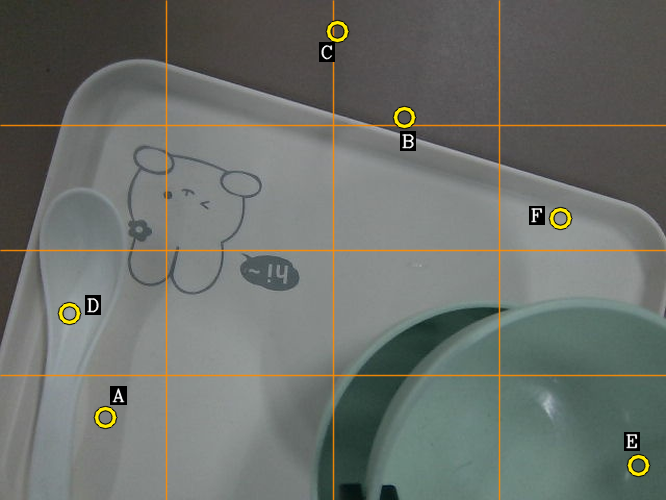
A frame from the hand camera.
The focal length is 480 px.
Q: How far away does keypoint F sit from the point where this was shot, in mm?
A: It's 255 mm away.
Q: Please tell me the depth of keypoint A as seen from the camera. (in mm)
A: Roughly 221 mm.
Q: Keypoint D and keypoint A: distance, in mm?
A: Somewhere around 52 mm.
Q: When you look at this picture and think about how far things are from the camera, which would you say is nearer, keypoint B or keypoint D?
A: Looks like keypoint D.
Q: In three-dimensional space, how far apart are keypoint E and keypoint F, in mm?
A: About 120 mm.
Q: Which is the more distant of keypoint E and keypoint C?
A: Keypoint C is more distant.
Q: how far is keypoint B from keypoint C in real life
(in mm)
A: Around 53 mm, point to point.
